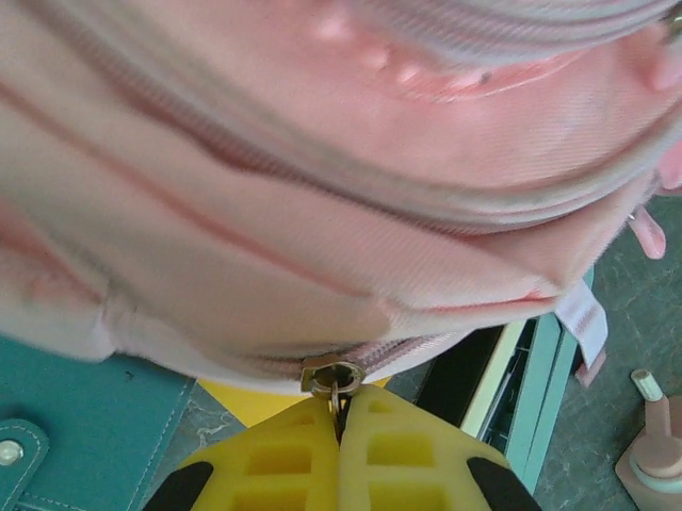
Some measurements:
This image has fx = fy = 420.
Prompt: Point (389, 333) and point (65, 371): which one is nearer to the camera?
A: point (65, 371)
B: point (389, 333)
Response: B

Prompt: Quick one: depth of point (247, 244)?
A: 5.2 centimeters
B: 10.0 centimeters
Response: B

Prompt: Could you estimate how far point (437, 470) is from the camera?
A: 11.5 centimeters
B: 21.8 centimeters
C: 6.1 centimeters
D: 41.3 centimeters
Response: C

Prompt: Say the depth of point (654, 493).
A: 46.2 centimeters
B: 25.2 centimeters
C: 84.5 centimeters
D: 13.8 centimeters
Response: B

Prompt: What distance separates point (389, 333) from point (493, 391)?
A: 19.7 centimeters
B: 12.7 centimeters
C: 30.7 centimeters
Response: B

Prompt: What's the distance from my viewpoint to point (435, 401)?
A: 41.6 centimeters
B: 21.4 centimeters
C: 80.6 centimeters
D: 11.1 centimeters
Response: B

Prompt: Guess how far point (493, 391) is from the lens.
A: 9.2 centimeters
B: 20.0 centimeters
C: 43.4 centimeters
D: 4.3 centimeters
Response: B

